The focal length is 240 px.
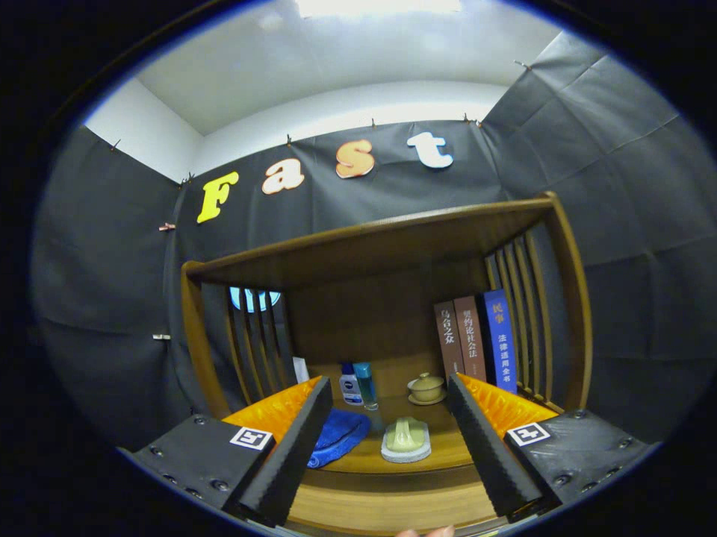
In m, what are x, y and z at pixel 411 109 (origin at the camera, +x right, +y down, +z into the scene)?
(0.291, -1.167, 1.207)

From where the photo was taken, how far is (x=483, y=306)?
0.38 meters

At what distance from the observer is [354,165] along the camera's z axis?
1.10m

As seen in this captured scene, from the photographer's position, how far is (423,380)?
18.33 inches

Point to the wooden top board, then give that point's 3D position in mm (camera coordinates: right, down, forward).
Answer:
(384, 247), at (36, -35, 347)

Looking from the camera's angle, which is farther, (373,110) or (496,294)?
(373,110)

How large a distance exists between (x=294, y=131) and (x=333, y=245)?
1431 mm

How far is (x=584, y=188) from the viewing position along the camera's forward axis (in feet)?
1.76

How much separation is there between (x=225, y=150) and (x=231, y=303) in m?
1.56

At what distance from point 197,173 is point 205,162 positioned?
0.379 ft

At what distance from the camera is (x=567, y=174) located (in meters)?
0.60

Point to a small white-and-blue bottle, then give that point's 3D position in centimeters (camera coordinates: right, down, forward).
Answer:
[350, 387], at (-2.7, 32.1, 51.6)

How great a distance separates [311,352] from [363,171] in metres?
0.94

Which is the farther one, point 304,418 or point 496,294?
point 496,294

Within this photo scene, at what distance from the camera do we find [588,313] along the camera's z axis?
0.619ft

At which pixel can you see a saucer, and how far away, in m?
[427, 401], 0.432 m

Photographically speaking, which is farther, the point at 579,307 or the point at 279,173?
the point at 279,173

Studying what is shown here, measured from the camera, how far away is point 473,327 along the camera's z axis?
0.38 metres

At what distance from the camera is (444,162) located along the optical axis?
103.5 cm

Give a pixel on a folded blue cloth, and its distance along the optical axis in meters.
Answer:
(338, 437), 0.294 meters

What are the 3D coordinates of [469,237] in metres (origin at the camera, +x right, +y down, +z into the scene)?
(0.168, -0.056, 0.345)
